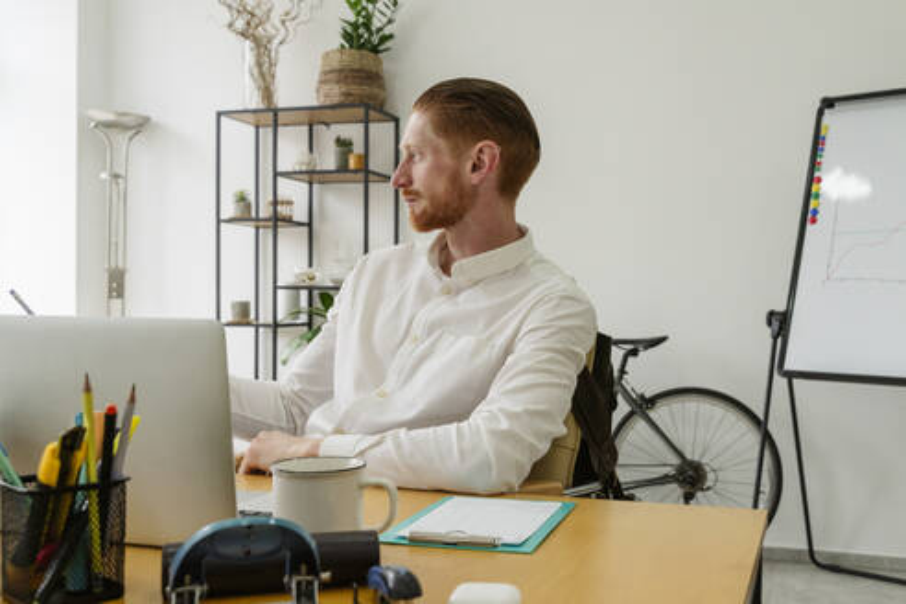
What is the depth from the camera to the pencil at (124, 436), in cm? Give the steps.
Opposite edges: (135, 385), (115, 478)
True size across the view: about 7.7 cm
Size in pixels = sqrt((135 - 115)^2 + (478 - 385)^2) = 95 px
Focal length: about 870 px
Distance from the camera = focal length * true size / size in pixels = 870 * 7.7 / 95 = 70.5 cm
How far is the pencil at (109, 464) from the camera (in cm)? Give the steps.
Opposite edges: (111, 404), (101, 541)
True size across the view: about 11.0 cm
Size in pixels = sqrt((111 - 101)^2 + (541 - 404)^2) = 137 px
Distance from the camera = focal length * true size / size in pixels = 870 * 11.0 / 137 = 69.9 cm
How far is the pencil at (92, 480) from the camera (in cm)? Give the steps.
Opposite edges: (86, 373), (100, 588)
True size across the view: about 17.4 cm
Size in pixels = sqrt((100 - 86)^2 + (588 - 373)^2) = 215 px
Distance from the camera = focal length * true size / size in pixels = 870 * 17.4 / 215 = 70.4 cm
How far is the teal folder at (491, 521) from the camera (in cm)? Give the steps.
Opposite edges: (380, 539), (574, 504)
True size across the view: about 21.4 cm
Size in pixels = sqrt((574 - 380)^2 + (539 - 504)^2) = 197 px
Distance from the camera = focal length * true size / size in pixels = 870 * 21.4 / 197 = 94.5 cm
